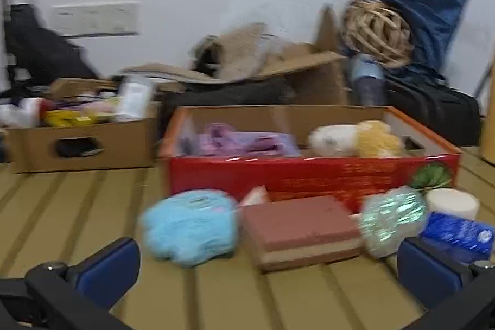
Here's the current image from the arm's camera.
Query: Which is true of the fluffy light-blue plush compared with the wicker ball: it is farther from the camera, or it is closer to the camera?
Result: closer
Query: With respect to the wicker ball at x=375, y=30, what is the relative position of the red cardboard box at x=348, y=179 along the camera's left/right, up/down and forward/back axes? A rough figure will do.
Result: left 20 centimetres, down 33 centimetres, back 61 centimetres
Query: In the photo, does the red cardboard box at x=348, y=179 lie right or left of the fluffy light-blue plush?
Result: right
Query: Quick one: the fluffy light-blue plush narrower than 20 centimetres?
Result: yes
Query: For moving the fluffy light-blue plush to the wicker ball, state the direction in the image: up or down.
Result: up
